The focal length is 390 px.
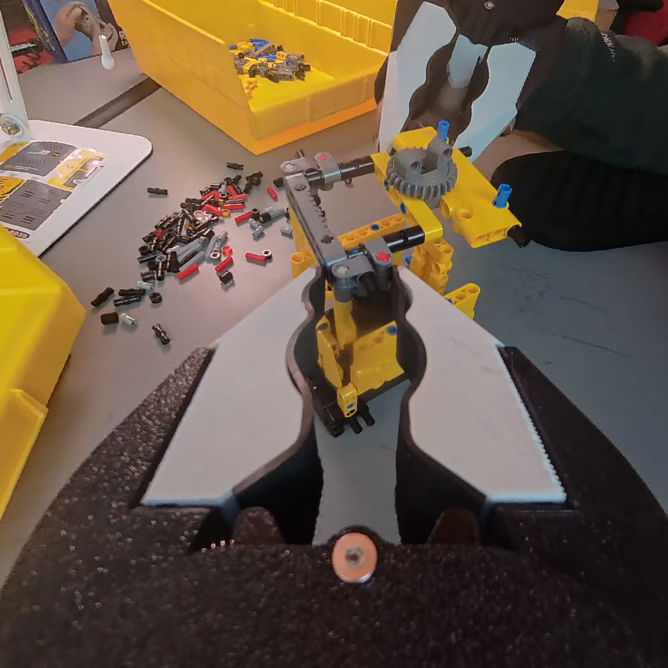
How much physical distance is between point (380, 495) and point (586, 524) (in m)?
0.155

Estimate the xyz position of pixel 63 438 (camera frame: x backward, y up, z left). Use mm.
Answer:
(-228, -55, 143)

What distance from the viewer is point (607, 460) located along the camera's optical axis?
0.219 ft

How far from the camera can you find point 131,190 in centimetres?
36.0

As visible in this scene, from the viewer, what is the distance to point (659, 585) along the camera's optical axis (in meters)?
0.052

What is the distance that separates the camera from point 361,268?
0.451 ft

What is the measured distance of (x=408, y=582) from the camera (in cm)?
5.1

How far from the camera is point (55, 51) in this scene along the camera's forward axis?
0.513m

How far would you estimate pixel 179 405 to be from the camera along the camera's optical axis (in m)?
0.083

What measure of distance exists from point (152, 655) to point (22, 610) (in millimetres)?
21

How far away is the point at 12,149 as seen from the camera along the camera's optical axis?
0.375 metres

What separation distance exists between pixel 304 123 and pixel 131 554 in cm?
41.6

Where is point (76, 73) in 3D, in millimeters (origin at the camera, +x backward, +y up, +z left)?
(-507, 333, 323)

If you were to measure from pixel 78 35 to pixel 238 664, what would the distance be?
706 millimetres

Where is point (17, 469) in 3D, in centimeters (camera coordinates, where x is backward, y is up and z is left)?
(-19.0, -5.9, 13.8)

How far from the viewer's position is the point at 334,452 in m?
0.218
